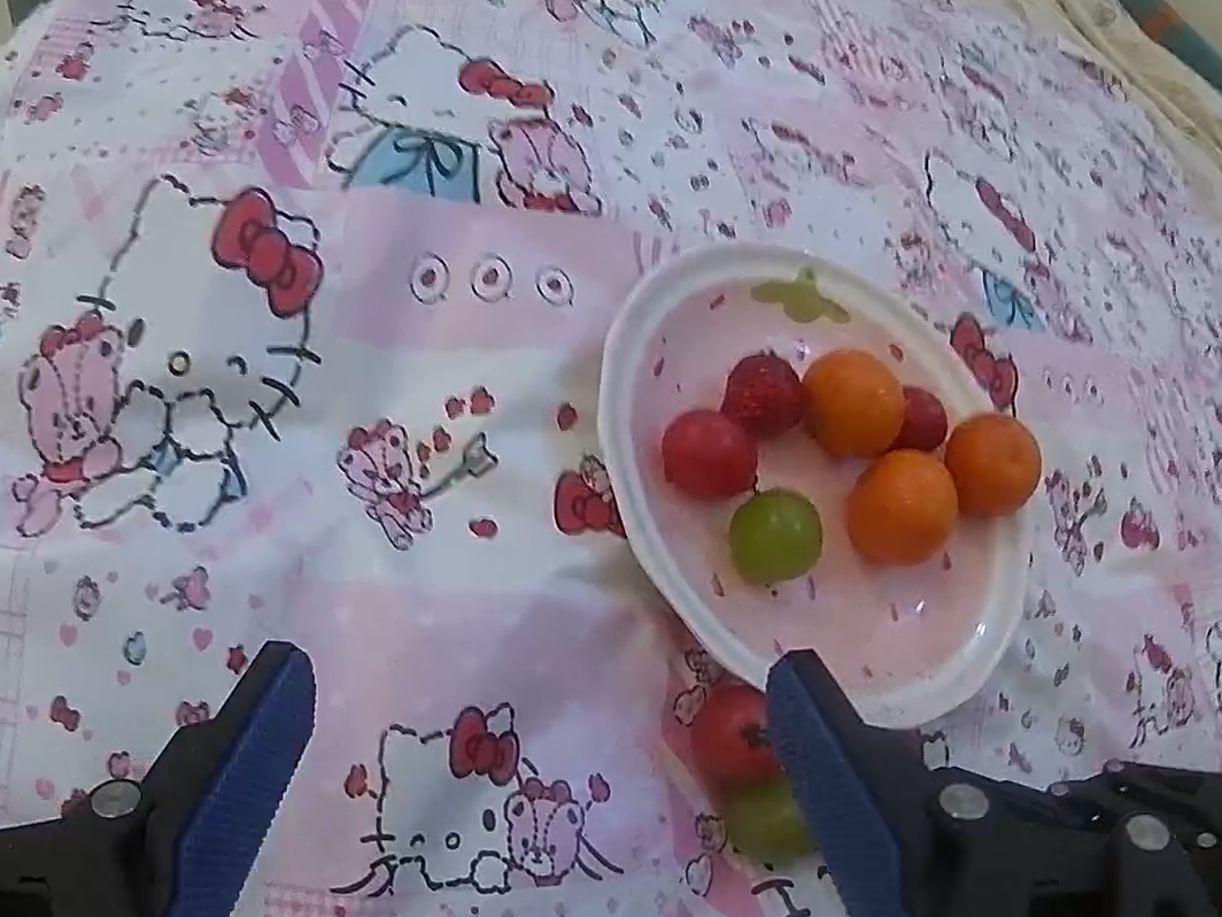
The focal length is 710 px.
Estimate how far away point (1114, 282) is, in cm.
37.2
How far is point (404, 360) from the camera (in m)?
0.231
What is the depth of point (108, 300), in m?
0.195
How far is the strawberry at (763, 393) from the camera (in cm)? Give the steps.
Real span ≈ 3.2 cm
Endpoints: (731, 368), (799, 421)
Apparent span = √((799 - 731)² + (421 - 368)²) = 86 px
Depth = focal length · real span / apparent span = 710 · 3.2 / 86 = 26.4 cm
